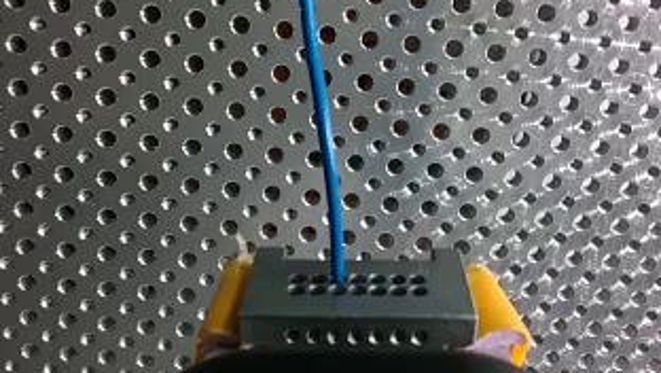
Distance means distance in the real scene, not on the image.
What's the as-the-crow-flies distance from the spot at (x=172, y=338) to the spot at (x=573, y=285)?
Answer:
~217 millimeters
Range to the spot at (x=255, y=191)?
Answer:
~320 millimeters
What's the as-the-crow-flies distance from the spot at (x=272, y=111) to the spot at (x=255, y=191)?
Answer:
~41 millimeters
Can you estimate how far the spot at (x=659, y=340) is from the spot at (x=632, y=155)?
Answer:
~110 millimeters
